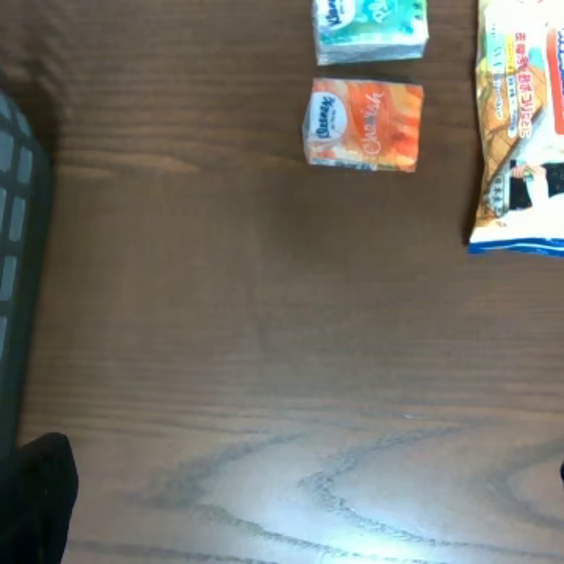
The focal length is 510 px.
Planning a pinch grasp on the small orange packet at (364, 112): how wide is it in m? -> roughly 0.073 meters
How far into the scene is the small orange packet at (364, 112), counting from the camera in m? -> I'd say 0.328 meters.
Compute the depth of the small teal-green packet at (367, 30) in camera coordinates. (in m) -> The small teal-green packet at (367, 30) sits about 0.333 meters away.
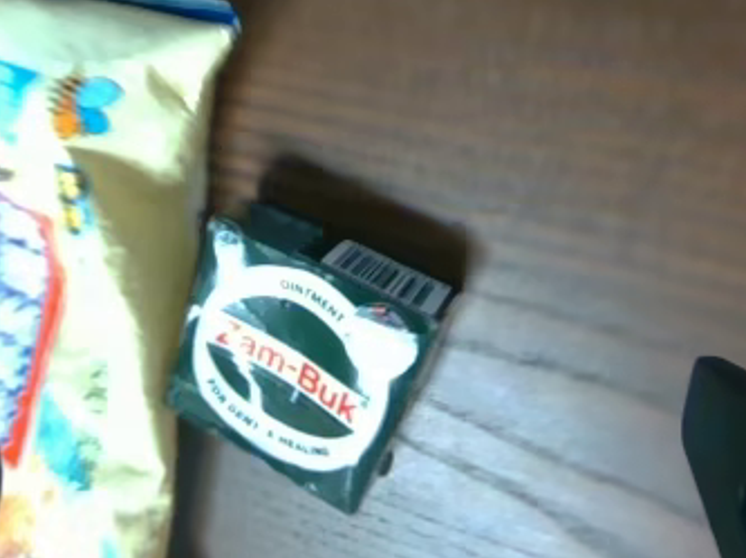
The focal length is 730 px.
Planning a pinch grasp on the dark green Zam-Buk box: how wide is it in m? -> roughly 0.062 meters
How far into the scene is the dark green Zam-Buk box, counting from the camera in m? -> I'd say 0.180 meters.
